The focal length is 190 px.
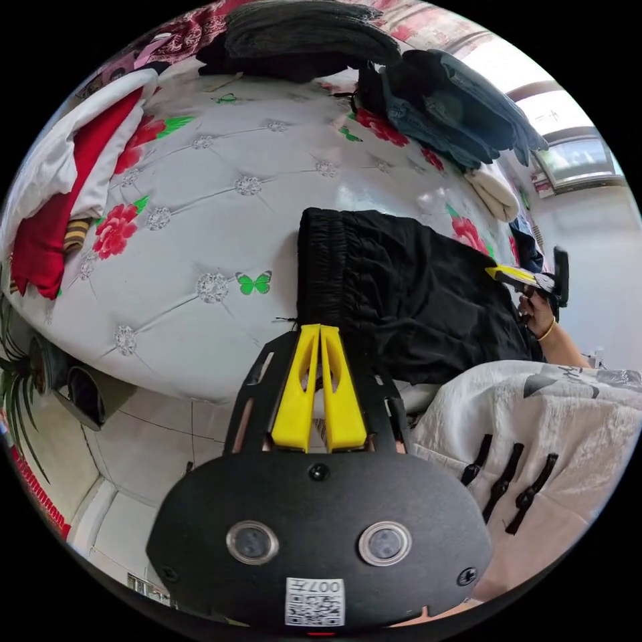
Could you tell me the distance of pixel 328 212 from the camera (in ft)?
0.617

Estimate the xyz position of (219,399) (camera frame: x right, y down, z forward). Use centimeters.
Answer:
(-11.8, 8.3, 18.0)

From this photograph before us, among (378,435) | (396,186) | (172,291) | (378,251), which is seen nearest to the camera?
(378,435)

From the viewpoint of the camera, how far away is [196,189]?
166 millimetres

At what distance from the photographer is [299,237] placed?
0.199 metres

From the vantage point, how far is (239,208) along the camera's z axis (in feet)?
0.616

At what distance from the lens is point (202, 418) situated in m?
0.851

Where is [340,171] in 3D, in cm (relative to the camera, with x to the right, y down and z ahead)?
(2.4, -24.2, 23.7)

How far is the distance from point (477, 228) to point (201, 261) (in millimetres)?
641

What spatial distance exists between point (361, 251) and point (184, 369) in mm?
236

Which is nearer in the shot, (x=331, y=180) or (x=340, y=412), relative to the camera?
(x=340, y=412)

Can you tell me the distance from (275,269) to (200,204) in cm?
13.1

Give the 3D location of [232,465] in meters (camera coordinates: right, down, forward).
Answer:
(-0.029, 0.044, 0.045)

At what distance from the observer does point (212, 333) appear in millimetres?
176

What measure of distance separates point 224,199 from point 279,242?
94mm

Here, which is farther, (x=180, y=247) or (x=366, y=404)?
(x=180, y=247)

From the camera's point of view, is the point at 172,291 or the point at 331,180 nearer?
the point at 172,291

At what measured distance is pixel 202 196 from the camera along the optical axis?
17.0 cm

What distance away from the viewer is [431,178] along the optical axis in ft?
1.056

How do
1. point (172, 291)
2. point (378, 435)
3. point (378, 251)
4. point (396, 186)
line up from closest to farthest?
point (378, 435) → point (172, 291) → point (378, 251) → point (396, 186)

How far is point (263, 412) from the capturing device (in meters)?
0.067

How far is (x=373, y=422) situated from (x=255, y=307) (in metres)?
0.167

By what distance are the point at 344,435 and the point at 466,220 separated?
0.570 m
